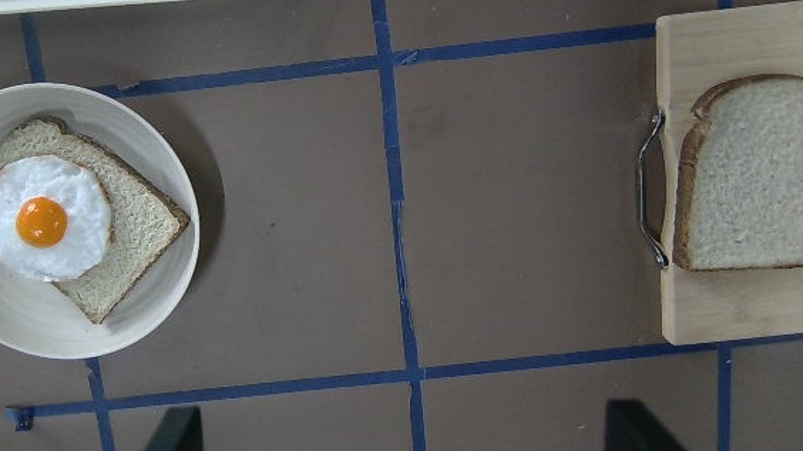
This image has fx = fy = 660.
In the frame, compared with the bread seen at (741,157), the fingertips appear lower.
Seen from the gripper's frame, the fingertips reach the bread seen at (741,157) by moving 10.0 inches to the right, 1.8 inches up and 11.6 inches forward.
